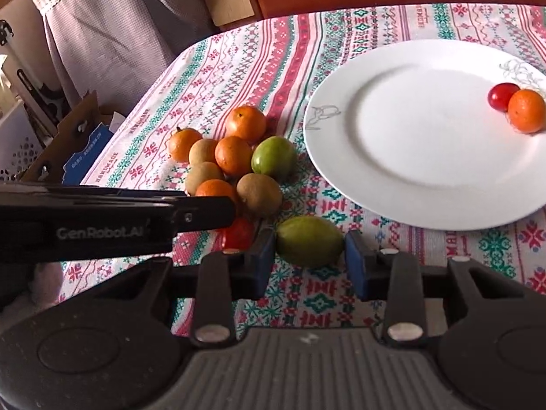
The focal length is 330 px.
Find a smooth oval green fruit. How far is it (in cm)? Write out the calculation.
Location: (309, 240)
Edge pixels: (309, 214), (309, 268)
Apparent size = 268 - 214 = 54 px
Actual size: about 2.5 cm
Distance = focal length * actual size / apparent size = 330 * 2.5 / 54 = 15.3 cm
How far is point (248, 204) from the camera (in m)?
0.197
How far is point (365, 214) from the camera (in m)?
0.188
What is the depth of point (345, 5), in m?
0.369
